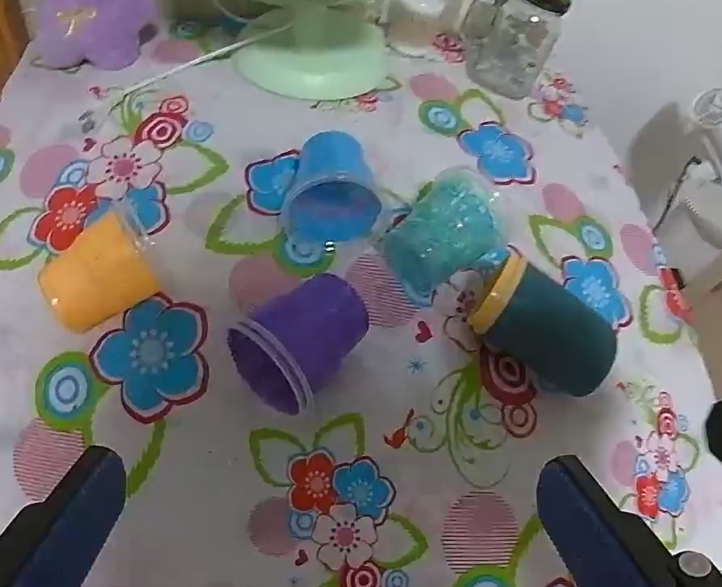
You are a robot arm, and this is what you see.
Check: point (525, 457) nearer than 70 cm to camera?
A: No B: Yes
B
Depth reading at the glittery teal cup at (445, 238)?
A: 17.6 cm B: 34.6 cm
B
As seen in the photo, which lies farther from the camera: the flowered tablecloth at (292, 521) or the small white jar at (417, 20)?
A: the small white jar B: the flowered tablecloth
A
